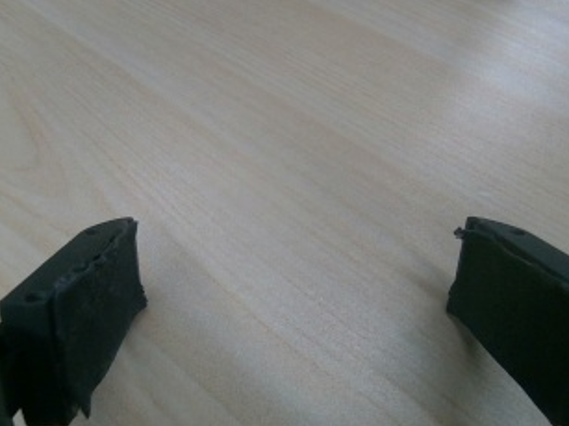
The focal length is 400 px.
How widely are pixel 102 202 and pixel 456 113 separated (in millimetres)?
120

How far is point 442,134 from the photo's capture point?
13.6cm

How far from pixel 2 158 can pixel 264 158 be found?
3.31 inches

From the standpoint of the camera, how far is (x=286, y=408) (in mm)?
91

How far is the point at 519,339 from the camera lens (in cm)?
7.3

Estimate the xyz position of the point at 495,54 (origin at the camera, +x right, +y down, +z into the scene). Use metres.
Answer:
(0.081, -0.061, 0.159)

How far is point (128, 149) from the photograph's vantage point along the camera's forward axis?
12.7cm

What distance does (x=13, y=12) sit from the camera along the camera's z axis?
164 mm

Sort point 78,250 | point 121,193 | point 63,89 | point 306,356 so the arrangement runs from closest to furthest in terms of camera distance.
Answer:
point 78,250, point 306,356, point 121,193, point 63,89

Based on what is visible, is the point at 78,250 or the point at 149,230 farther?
the point at 149,230

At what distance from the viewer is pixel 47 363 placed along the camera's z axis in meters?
0.058

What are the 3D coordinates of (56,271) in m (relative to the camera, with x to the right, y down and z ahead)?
(-0.037, 0.010, 0.063)

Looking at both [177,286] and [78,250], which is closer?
[78,250]

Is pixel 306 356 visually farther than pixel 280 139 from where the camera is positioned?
No

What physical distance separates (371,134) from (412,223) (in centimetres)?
3.4

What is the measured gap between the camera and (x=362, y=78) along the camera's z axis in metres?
0.149

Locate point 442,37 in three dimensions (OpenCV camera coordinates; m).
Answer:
(0.062, -0.070, 0.163)

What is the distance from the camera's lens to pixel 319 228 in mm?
115

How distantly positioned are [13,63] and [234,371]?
0.142m

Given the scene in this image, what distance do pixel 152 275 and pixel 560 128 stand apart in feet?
0.456

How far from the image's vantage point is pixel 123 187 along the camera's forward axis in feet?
0.391

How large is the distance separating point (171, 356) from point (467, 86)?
13.4 cm

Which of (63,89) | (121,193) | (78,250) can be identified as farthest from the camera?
(63,89)
